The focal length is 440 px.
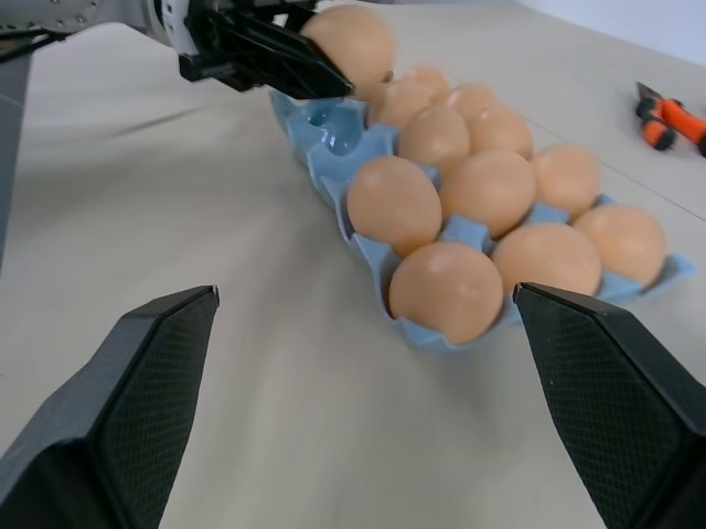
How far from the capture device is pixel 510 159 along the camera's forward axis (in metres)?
0.216

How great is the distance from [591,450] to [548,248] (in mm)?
125

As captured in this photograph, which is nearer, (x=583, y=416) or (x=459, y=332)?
(x=583, y=416)

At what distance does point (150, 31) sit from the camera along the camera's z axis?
26.5cm

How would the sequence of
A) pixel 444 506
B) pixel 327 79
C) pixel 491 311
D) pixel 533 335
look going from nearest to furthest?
1. pixel 533 335
2. pixel 444 506
3. pixel 491 311
4. pixel 327 79

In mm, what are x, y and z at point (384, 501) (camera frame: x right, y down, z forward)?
(12, 77, 140)

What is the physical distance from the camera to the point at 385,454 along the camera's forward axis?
15.3 cm

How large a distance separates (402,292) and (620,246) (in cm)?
10.4

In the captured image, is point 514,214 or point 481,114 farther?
point 481,114

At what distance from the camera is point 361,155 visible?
10.22 inches

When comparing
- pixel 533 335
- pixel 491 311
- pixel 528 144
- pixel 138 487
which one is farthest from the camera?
pixel 528 144

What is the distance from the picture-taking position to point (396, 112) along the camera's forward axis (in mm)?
275

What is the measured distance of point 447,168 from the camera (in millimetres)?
241

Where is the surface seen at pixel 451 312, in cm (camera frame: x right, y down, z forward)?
(3.9, 1.9, 16.3)

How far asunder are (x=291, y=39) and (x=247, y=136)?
5.58 inches

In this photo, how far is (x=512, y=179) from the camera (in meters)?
0.213

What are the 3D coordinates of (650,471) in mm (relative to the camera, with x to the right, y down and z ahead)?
(43, 29, 61)

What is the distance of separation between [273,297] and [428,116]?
0.136 m

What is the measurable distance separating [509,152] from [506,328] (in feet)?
0.288

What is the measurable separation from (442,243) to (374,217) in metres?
0.033

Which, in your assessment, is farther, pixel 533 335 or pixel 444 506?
pixel 444 506

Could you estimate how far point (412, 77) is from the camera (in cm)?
32.7

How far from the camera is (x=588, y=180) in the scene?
23.0cm
